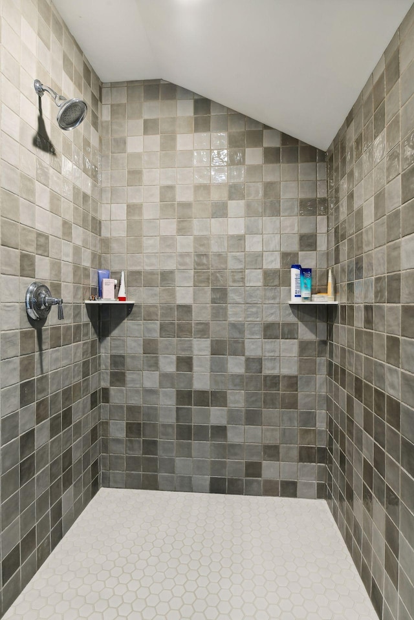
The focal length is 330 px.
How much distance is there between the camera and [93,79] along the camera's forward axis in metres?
1.87

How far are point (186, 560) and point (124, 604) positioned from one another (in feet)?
0.98

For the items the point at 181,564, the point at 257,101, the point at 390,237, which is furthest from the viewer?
the point at 257,101

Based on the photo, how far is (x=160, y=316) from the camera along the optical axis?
1.95 meters

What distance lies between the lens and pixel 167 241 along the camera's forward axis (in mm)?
1933

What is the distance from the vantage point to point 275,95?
1.62 meters

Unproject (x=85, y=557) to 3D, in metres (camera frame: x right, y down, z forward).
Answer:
(-0.52, 1.07, 1.42)

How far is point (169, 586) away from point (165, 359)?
1.03 metres

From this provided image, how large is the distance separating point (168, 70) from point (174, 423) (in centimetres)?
199

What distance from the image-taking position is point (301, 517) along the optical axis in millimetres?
1716

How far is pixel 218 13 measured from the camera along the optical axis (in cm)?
131

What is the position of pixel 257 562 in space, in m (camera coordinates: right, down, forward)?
(0.22, 1.07, 1.40)

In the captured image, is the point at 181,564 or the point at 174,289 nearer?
the point at 181,564

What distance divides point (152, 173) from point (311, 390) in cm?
156

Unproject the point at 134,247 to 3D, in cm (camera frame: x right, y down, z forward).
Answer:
(-43, -37, 196)

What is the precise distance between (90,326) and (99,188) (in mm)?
820

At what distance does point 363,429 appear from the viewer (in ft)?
4.35

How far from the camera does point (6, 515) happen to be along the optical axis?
3.82 ft

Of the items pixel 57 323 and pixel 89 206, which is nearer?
pixel 57 323

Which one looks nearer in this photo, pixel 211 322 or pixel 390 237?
pixel 390 237

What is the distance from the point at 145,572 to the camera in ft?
4.41

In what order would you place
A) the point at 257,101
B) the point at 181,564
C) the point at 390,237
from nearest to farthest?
the point at 390,237, the point at 181,564, the point at 257,101

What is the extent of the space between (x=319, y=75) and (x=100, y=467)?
2319 millimetres
